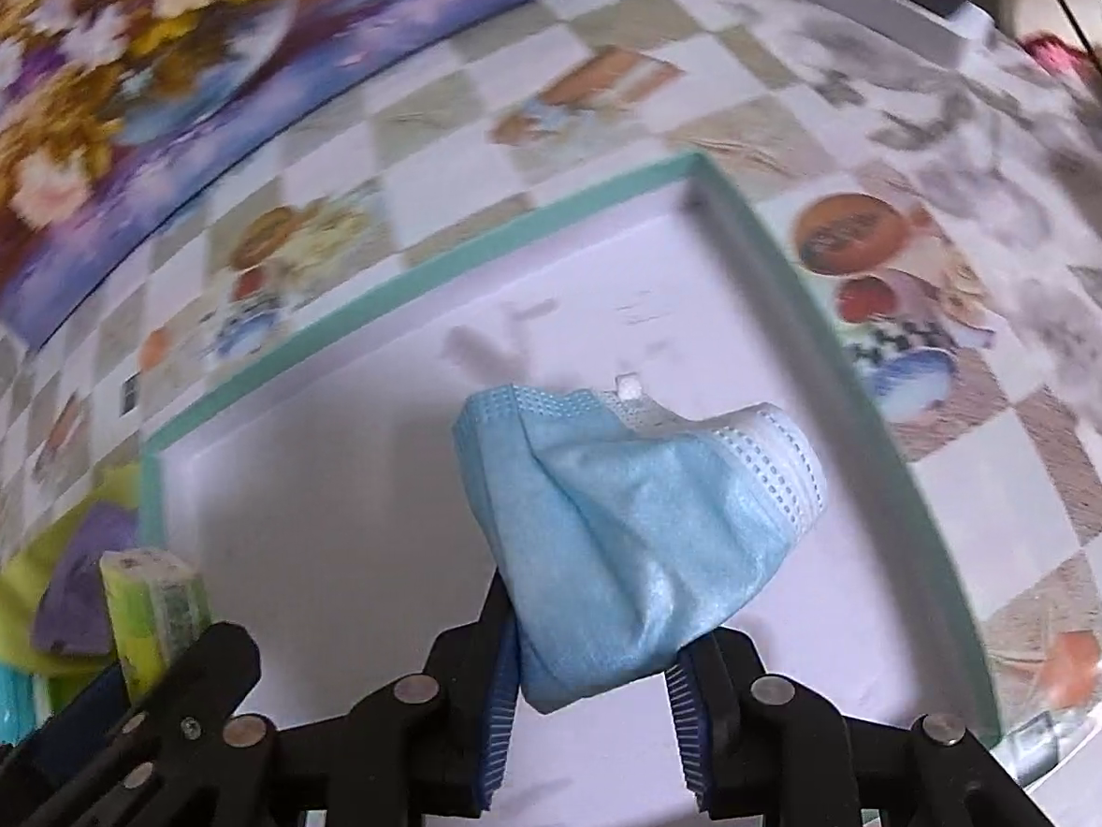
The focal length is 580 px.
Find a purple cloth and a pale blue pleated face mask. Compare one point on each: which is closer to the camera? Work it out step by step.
Purple cloth: pixel (104, 529), depth ~ 21.3 cm
Pale blue pleated face mask: pixel (633, 524), depth ~ 10.3 cm
Compare the depths: 10.3 < 21.3
Closer to the camera: pale blue pleated face mask
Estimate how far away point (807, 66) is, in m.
0.241
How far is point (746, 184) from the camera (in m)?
0.225
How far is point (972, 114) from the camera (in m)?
0.212
